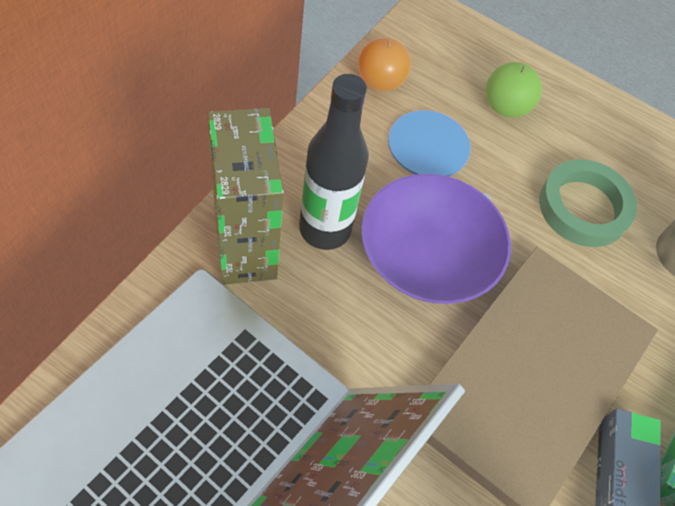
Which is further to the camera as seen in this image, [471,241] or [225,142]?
[471,241]

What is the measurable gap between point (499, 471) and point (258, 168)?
0.360 metres

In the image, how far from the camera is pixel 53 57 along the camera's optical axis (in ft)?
2.633

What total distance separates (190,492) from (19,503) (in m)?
0.147

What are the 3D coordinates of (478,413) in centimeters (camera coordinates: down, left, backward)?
(15.7, -13.8, -72.4)

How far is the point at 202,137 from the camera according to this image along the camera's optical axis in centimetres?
120.8

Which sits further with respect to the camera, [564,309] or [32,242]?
[32,242]

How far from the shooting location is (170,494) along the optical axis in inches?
26.29

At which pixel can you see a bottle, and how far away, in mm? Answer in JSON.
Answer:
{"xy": [335, 168], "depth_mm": 700}

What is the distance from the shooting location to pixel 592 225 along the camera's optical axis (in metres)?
0.852

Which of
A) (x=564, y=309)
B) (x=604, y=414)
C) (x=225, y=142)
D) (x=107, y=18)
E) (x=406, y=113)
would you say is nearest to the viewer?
(x=225, y=142)

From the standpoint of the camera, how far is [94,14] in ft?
2.694

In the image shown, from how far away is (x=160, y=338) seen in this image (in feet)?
2.433

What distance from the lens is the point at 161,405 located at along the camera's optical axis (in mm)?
708

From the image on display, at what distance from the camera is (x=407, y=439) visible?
0.552 metres

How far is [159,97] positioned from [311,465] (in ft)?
1.973

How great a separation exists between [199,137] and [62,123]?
1.115 ft

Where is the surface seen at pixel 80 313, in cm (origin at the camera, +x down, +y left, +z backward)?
(9.6, 41.0, -118.5)
